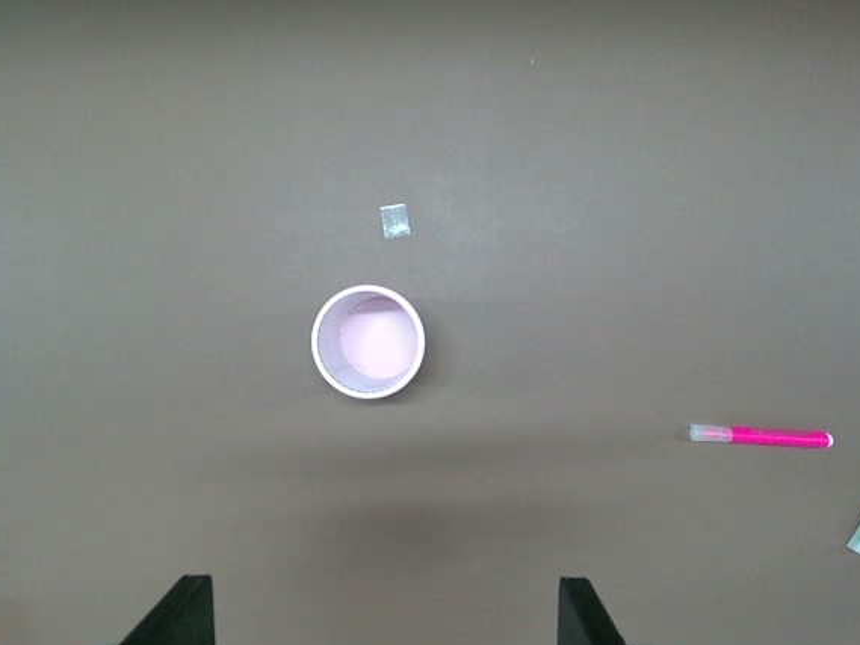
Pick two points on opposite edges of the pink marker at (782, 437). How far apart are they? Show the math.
True size: about 13.5 cm
Edge pixels: (689, 433), (833, 440)
Apparent size = sqrt((833 - 689)^2 + (440 - 433)^2) = 144 px
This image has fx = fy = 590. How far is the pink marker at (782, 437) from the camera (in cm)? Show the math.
Depth = focal length * true size / apparent size = 590 * 13.5 / 144 = 55.3 cm
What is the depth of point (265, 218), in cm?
54.9
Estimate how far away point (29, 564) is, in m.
0.591
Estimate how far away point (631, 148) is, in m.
0.532
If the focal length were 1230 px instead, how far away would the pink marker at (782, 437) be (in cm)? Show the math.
Depth = focal length * true size / apparent size = 1230 * 13.5 / 144 = 115.3 cm
